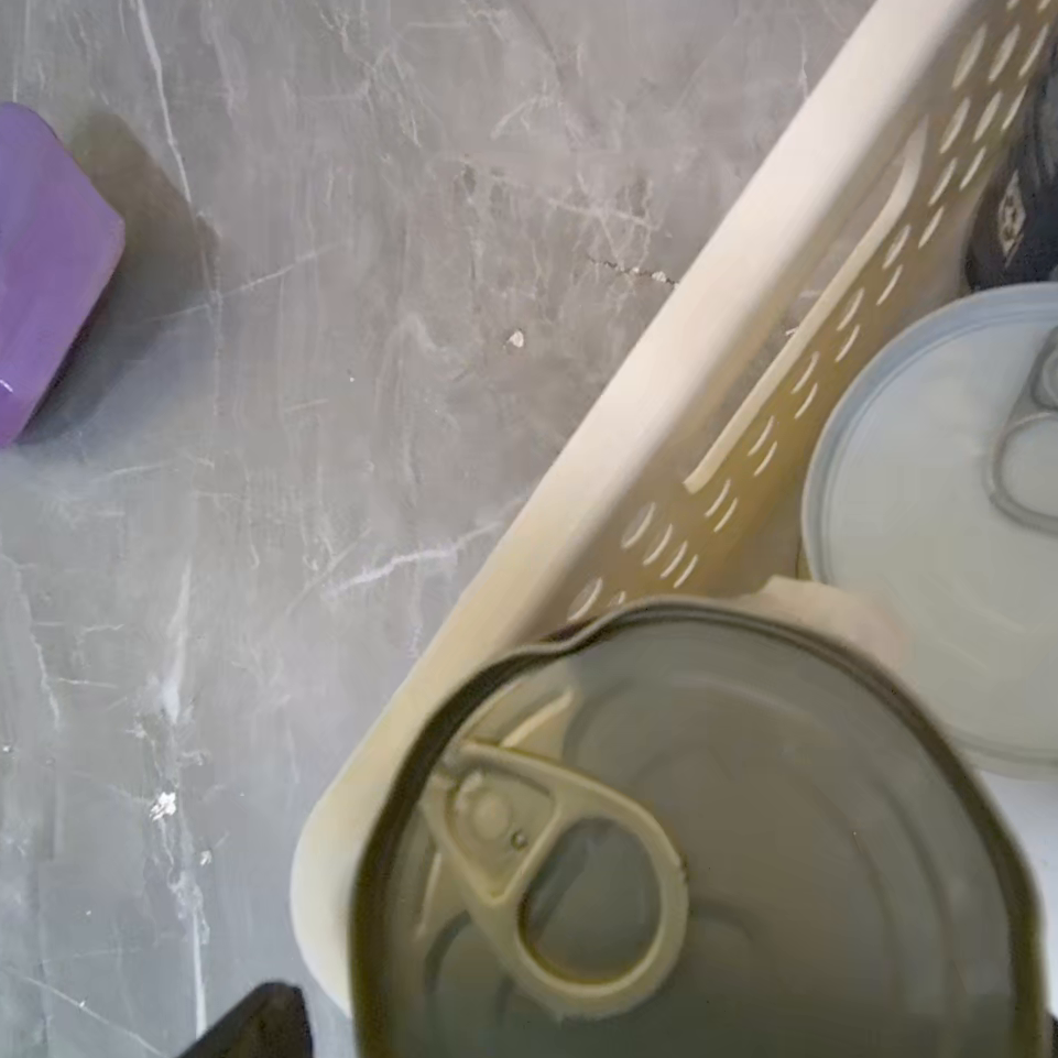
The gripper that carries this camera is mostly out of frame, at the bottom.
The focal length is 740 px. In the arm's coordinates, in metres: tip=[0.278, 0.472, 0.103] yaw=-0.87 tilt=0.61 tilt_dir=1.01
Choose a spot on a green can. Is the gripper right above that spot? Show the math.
Green can: pixel (700, 999)
Where the gripper would land: (628, 1027)
Error right in the image ≈ 0.011 m
Error up in the image ≈ 0.010 m
Image right, in the arm's axes = (cos(yaw), sin(yaw)) = (cos(-0.87), sin(-0.87)) = (0.645, -0.764)
Image up, in the arm's axes = (-sin(yaw), cos(yaw)) = (0.764, 0.645)
Move = error right × image right + error up × image up = 0.011 × (0.645, -0.764) + 0.010 × (0.764, 0.645) = (0.015, -0.002) m
Target = tip + move = (0.278, 0.472) + (0.015, -0.002) = (0.293, 0.470) m
Length of the move = √(0.015² + (-0.002)²) = 0.015 m
Lined up (within 0.02 m)? 0.015 < 0.02, so yes
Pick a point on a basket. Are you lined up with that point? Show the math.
Basket: pixel (663, 508)
Where the gripper would land: (628, 1027)
Error right in the image ≈ 0.000 m
Error up in the image ≈ 0.071 m
Image right, in the arm's axes = (cos(yaw), sin(yaw)) = (cos(-0.87), sin(-0.87)) = (0.645, -0.764)
Image up, in the arm's axes = (-sin(yaw), cos(yaw)) = (0.764, 0.645)
Move = error right × image right + error up × image up = 0.000 × (0.645, -0.764) + 0.071 × (0.764, 0.645) = (0.054, 0.046) m
Target = tip + move = (0.278, 0.472) + (0.054, 0.046) = (0.332, 0.518) m
Length of the move = √(0.054² + 0.046²) = 0.071 m
Lined up (within 0.02 m)? 0.071 ≥ 0.02, so no
